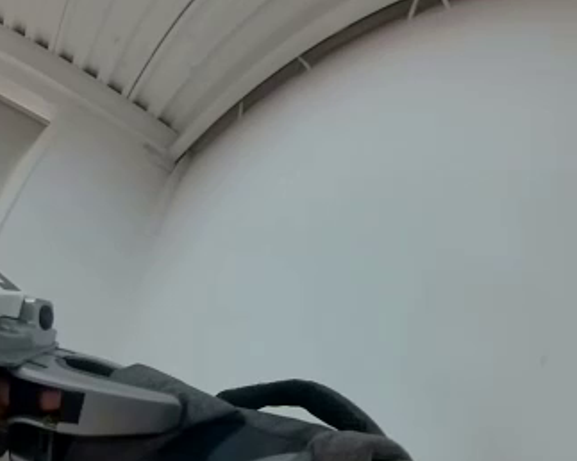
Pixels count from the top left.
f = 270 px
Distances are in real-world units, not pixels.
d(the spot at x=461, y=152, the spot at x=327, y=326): 46cm
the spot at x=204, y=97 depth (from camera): 208cm
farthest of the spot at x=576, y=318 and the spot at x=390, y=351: the spot at x=390, y=351
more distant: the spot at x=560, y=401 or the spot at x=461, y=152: the spot at x=461, y=152
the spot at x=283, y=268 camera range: 70cm
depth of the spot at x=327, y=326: 50cm
